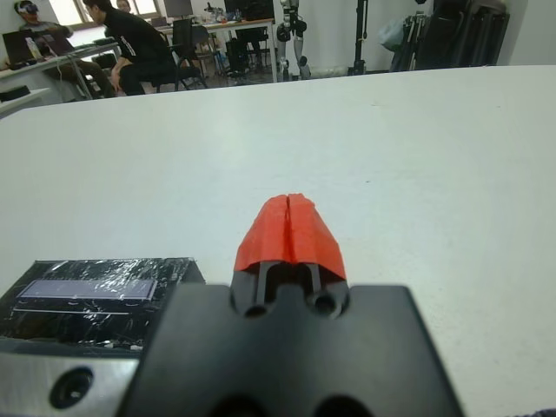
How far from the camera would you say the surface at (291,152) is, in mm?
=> The surface at (291,152) appears at a camera distance of 304 mm.
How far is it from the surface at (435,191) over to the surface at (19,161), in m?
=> Measured point to point, the surface at (435,191) and the surface at (19,161) are 0.561 m apart.
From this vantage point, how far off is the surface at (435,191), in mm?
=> Along the camera's viewing axis, the surface at (435,191) is 218 mm out.
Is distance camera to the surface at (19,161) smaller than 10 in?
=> No.
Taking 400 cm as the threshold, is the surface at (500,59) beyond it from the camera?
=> No.
